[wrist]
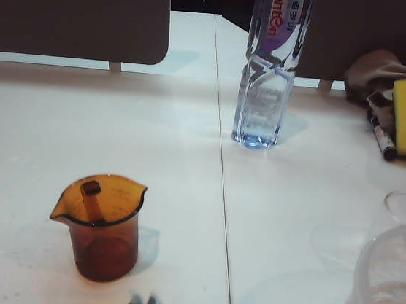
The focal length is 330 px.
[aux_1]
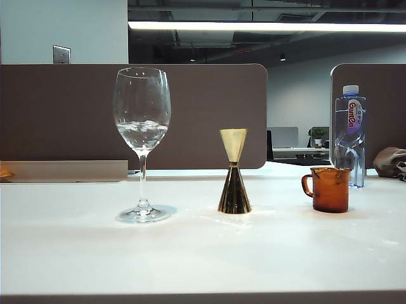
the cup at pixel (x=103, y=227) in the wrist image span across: 5.7 centimeters
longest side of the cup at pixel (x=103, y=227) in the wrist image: 8.0 centimeters
